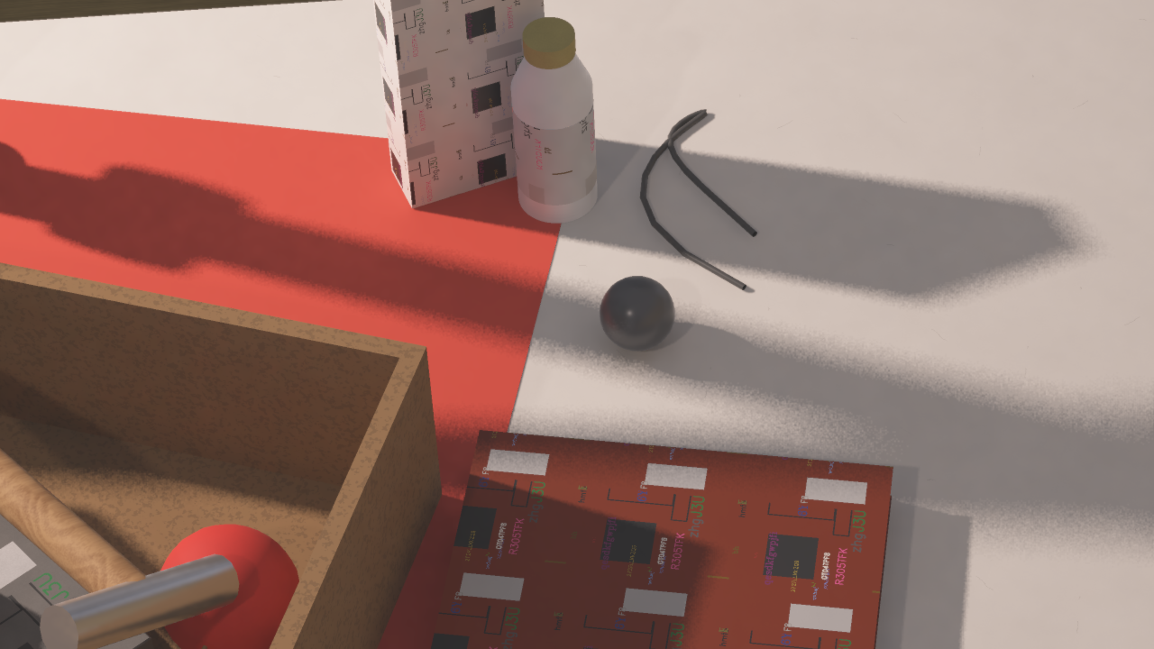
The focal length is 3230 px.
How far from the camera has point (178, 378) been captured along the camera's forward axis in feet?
5.738

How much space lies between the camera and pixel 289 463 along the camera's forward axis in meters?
1.775

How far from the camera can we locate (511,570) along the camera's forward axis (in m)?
1.704

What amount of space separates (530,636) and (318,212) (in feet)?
1.198

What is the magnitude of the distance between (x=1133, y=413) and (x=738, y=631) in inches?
11.04

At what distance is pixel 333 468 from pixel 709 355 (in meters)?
0.229

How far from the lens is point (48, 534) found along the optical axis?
1610mm

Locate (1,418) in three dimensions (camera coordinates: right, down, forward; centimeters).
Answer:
(-32.4, 5.3, 182.0)

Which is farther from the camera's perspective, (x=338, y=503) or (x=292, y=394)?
(x=292, y=394)

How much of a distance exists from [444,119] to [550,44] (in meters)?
0.091

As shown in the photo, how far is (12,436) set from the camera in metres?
1.810

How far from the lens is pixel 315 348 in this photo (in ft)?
5.564

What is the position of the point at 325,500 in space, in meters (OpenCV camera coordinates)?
(-0.138, 0.096, 1.770)

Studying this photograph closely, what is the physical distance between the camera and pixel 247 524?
176.1cm

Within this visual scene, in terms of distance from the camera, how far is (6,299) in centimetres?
174.3

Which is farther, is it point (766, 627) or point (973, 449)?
point (973, 449)

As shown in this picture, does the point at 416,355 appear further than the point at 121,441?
No
